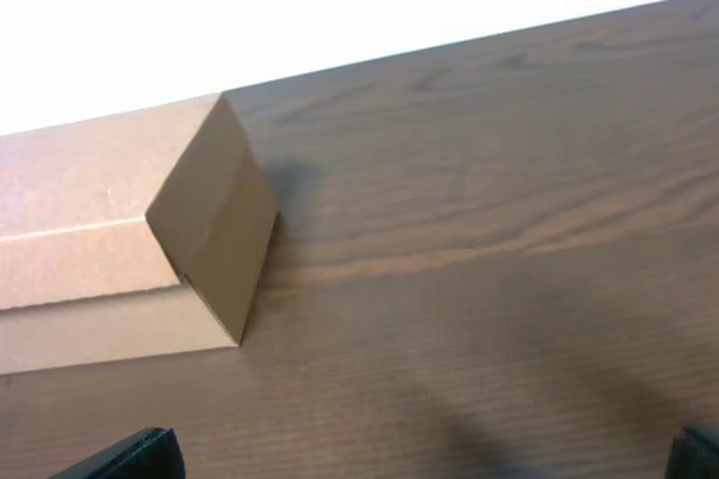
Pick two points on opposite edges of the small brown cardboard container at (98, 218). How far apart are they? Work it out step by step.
Physical span ≈ 15.3 cm
Opposite edges: (79, 123), (108, 360)
Apparent span = sqrt((108 - 79)^2 + (360 - 123)^2) = 239 px
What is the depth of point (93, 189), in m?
0.261
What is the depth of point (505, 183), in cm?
37.3
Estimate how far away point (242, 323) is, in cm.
31.7
